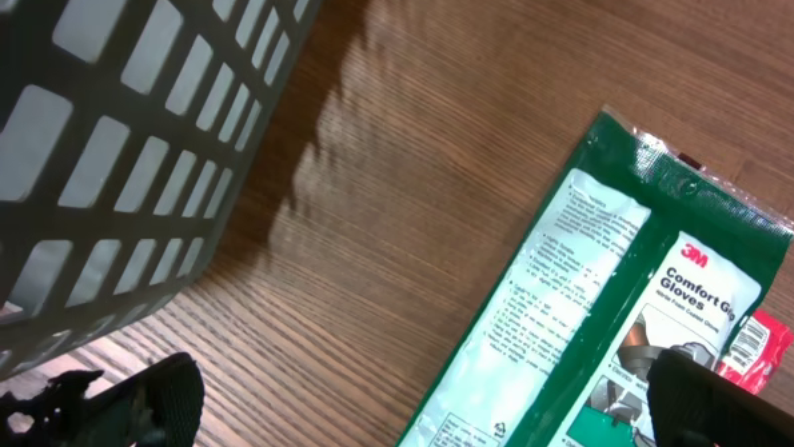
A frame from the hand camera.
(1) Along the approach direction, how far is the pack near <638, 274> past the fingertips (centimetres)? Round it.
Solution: 14
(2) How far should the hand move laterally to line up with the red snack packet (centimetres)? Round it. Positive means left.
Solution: -19
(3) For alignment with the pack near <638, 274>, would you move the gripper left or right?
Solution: right
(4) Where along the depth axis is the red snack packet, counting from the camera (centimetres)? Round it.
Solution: 25
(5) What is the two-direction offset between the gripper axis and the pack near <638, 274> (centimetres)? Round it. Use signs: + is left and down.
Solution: -12, 6
